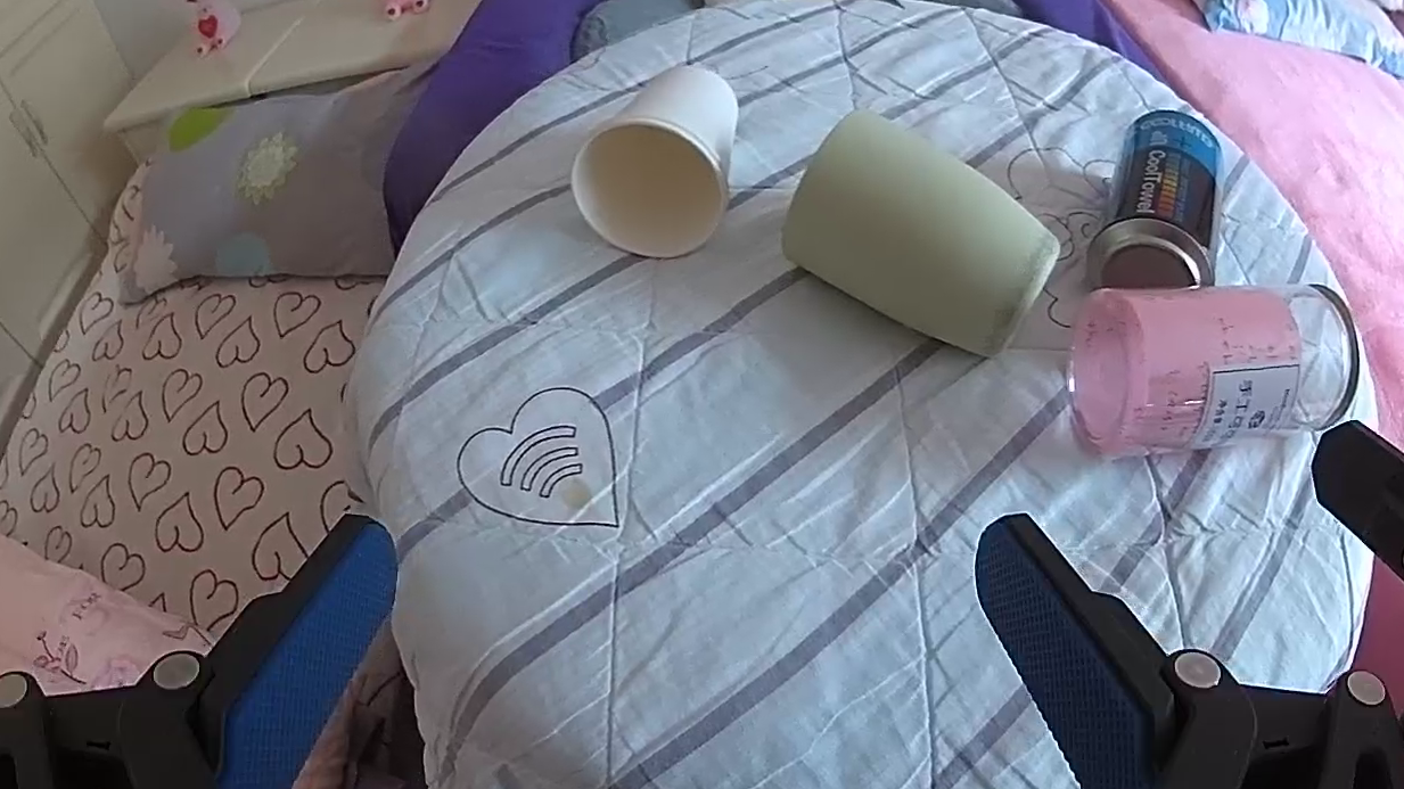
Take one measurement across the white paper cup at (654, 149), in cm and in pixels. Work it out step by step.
Physical size ≈ 6.9 cm
Opposite edges: (619, 111), (720, 222)
Apparent size = √((720 - 619)² + (222 - 111)²) = 150 px
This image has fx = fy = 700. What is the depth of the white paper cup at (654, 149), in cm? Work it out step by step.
Depth = focal length × physical size / apparent size = 700 × 6.9 / 150 = 32.2 cm
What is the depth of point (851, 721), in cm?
20.1
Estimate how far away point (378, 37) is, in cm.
110.0
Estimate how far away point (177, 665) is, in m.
0.063
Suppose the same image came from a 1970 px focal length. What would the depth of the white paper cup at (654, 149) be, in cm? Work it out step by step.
Depth = focal length × physical size / apparent size = 1970 × 6.9 / 150 = 90.6 cm
